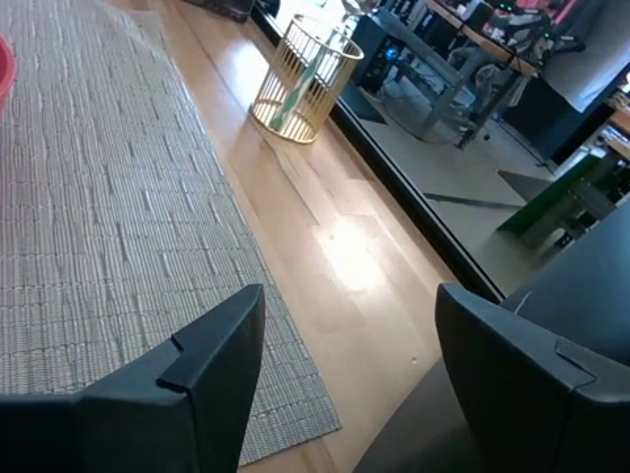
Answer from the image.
Looking through the camera, the point at (609, 251) is about nineteen centimetres away.
Looking through the camera, the point at (259, 342) is about ten centimetres away.
Looking through the camera, the point at (382, 83) is about three hundred forty-four centimetres away.
Looking through the camera, the point at (621, 100) is about two hundred fifty-seven centimetres away.
Looking through the camera, the point at (503, 450) is about eight centimetres away.
Looking through the camera, the point at (586, 65) is about three hundred nine centimetres away.
The z-distance from the camera to the point at (444, 204) is two hundred thirty-six centimetres.
Taking depth into account, the point at (259, 342) and the point at (586, 65) are three hundred eighty-three centimetres apart.
